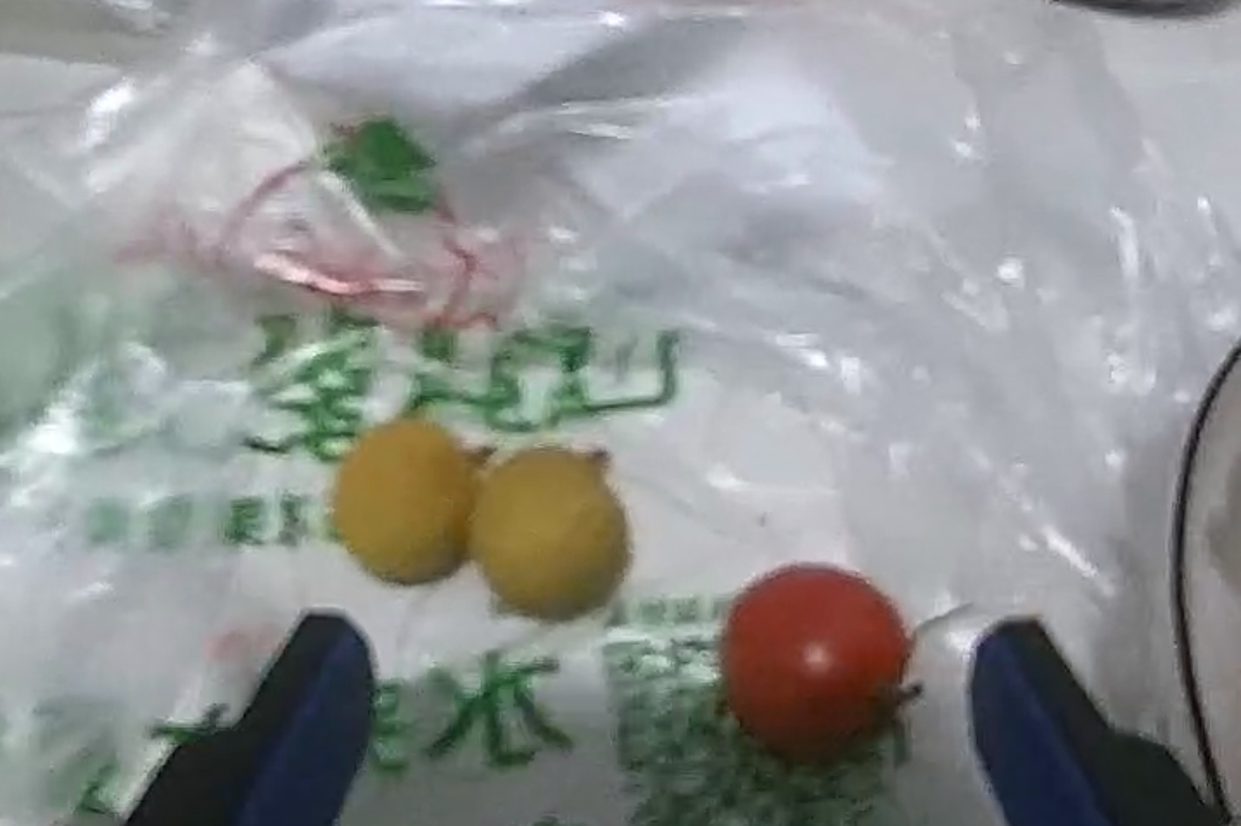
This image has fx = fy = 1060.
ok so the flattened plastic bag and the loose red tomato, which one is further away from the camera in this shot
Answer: The flattened plastic bag.
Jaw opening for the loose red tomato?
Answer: About 2.6 cm.
